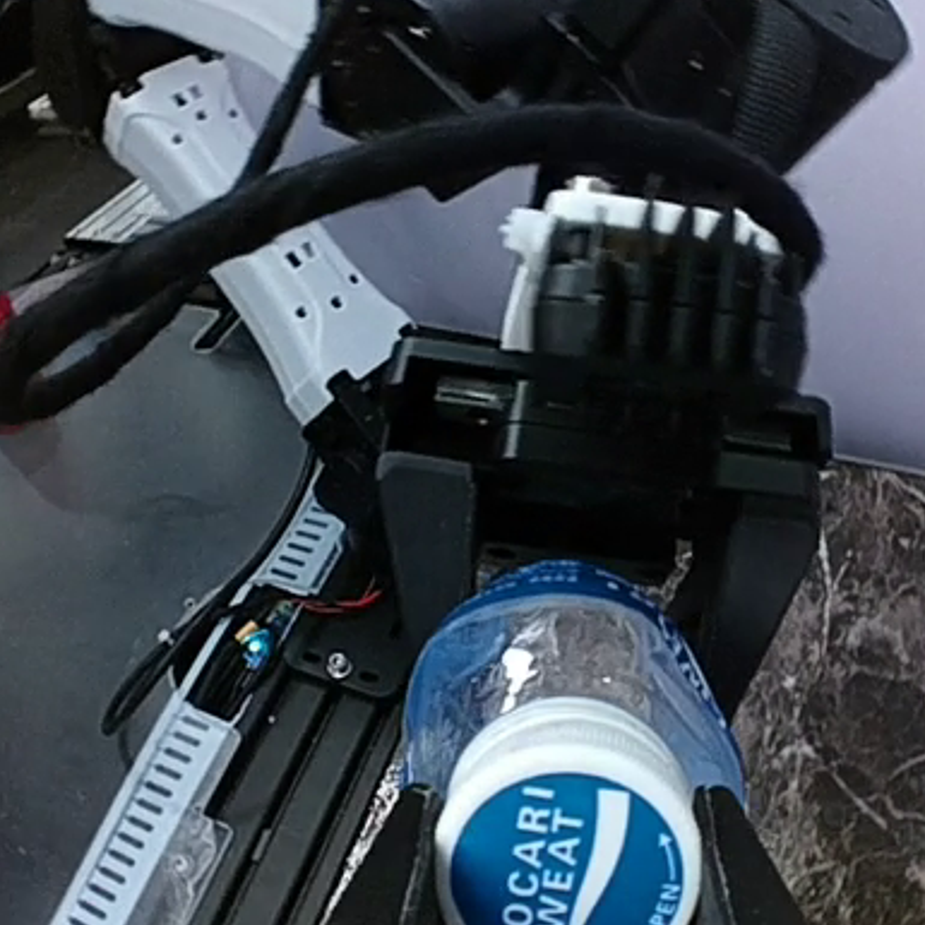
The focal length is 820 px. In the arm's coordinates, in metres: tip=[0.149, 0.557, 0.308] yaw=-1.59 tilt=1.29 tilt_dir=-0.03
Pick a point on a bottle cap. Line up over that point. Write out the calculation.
Bottle cap: at (568, 827)
Spot straight below the gripper: (566, 825)
Offset right in the image ≈ -0.001 m
Offset up in the image ≈ -0.006 m
Image right, in the arm's axes = (cos(yaw), sin(yaw)) = (cos(-1.59), sin(-1.59)) = (-0.019, -1.000)
Image up, in the arm's axes = (-sin(yaw), cos(yaw)) = (1.000, -0.019)
Move = offset right × image right + offset up × image up = -0.001 × (-0.019, -1.000) + (-0.006) × (1.000, -0.019) = (-0.006, 0.001) m
Target = tip + move = (0.149, 0.557) + (-0.006, 0.001) = (0.143, 0.558) m
Length of the move = √((-0.006)² + 0.001²) = 0.006 m
Lined up to begin with (within 0.02 m)? 0.006 < 0.02, so yes
